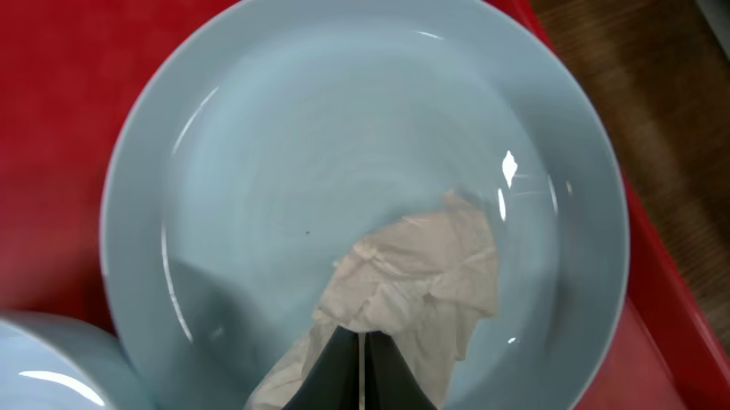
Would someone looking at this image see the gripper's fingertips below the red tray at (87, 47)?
Yes.
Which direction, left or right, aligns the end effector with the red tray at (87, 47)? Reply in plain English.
That's left.
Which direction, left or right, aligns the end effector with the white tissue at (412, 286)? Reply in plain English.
That's right.
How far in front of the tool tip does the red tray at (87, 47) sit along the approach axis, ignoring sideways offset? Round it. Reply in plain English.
About 3 in.
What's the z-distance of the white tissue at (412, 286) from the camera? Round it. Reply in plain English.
Around 5 in.
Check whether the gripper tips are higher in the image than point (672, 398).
Yes.
